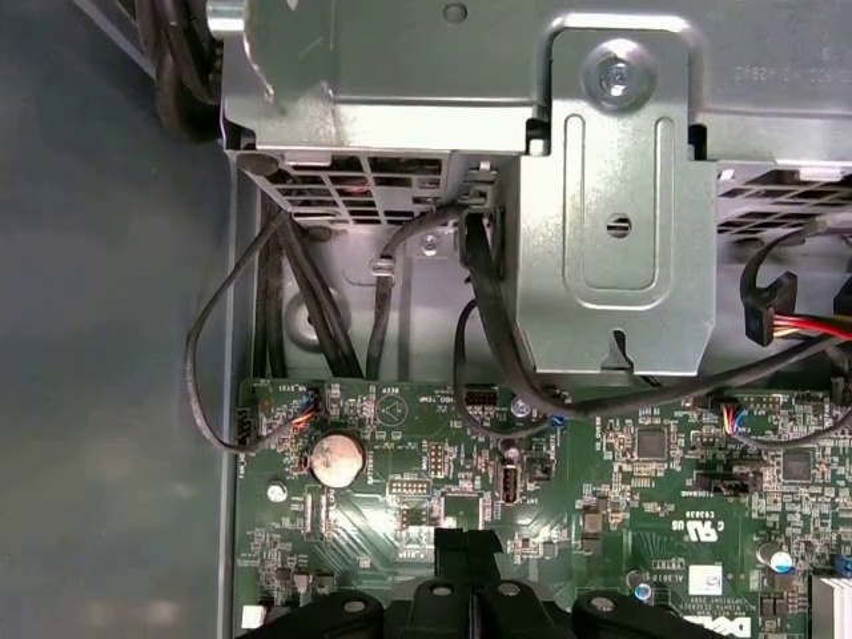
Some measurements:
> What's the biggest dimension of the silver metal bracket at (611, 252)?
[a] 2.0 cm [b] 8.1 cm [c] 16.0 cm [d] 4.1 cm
[b]
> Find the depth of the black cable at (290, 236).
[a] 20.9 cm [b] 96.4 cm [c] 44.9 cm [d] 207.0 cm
[a]
